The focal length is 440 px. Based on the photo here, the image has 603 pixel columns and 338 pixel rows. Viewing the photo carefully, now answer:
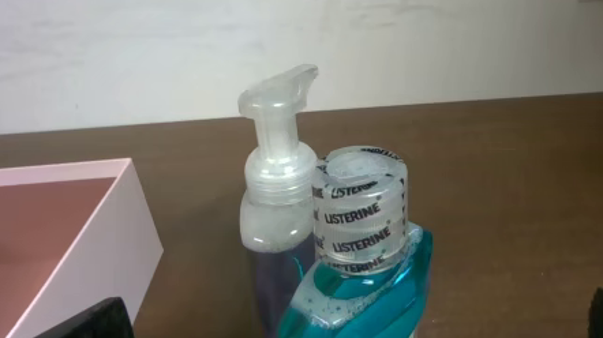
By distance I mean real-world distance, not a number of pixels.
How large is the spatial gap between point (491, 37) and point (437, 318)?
1.366ft

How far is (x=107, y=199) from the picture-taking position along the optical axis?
301 millimetres

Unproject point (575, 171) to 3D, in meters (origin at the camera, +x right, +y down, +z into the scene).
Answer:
(0.279, 0.002, 0.426)

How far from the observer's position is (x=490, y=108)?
1.892 ft

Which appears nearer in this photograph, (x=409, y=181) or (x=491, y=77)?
(x=409, y=181)

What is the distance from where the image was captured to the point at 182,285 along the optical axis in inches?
13.96

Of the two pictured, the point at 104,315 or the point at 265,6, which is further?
the point at 265,6

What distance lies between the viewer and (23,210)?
1.216 feet

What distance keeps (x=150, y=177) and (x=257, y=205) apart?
0.971 ft

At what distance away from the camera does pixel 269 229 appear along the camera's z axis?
238 mm

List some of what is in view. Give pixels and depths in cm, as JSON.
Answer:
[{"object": "mouthwash", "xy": [360, 311], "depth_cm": 14.5}, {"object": "pump bottle", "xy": [274, 194], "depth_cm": 24.0}]

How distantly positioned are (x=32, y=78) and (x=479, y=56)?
605mm

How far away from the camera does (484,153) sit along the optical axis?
474 millimetres

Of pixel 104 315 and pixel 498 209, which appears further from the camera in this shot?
pixel 498 209

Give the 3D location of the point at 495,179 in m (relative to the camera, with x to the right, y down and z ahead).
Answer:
(0.196, 0.010, 0.430)

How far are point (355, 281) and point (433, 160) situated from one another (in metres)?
0.355

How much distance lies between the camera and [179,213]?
1.440 ft

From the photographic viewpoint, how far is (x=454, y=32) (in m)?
0.562
